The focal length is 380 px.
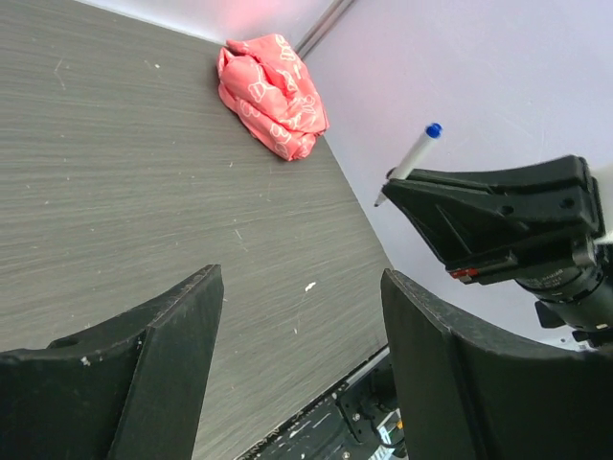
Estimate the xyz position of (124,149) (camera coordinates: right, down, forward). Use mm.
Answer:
(-252, -114, 515)

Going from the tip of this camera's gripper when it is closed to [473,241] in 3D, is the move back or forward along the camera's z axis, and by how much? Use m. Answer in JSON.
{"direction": "forward", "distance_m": 0.117}

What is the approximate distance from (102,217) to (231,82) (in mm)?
355

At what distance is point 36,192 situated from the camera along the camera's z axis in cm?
41.2

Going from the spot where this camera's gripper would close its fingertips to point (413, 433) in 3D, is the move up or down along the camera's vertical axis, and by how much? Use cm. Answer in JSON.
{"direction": "down", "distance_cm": 4.1}

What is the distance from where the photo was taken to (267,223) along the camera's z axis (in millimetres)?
636

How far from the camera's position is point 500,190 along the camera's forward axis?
250 mm

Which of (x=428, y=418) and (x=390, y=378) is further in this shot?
(x=390, y=378)

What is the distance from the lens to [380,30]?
83.9 cm

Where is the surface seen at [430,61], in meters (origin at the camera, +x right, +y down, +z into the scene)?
(0.260, -0.357, 0.783)

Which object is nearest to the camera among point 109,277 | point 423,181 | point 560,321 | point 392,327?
point 392,327

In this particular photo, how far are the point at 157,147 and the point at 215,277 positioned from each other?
0.481 meters

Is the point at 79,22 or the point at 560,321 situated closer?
the point at 560,321

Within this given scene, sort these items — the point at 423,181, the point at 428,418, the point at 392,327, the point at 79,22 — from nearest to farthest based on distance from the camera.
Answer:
1. the point at 428,418
2. the point at 392,327
3. the point at 423,181
4. the point at 79,22

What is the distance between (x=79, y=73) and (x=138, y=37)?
161 mm

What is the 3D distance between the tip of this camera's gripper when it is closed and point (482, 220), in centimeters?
15.9

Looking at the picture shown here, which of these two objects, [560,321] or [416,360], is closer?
[416,360]

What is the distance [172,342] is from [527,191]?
23.8 centimetres

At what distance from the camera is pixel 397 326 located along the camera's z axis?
0.123 meters

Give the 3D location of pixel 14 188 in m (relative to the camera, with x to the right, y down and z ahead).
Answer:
(-0.313, -0.047, 0.398)

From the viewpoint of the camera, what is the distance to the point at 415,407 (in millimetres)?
104

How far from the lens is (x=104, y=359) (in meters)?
0.061

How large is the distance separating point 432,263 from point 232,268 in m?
0.499

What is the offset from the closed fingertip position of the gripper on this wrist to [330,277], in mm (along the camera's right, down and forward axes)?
(46, 65, 531)

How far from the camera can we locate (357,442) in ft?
1.773

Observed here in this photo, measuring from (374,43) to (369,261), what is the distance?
496 mm

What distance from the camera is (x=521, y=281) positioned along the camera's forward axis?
0.272 m
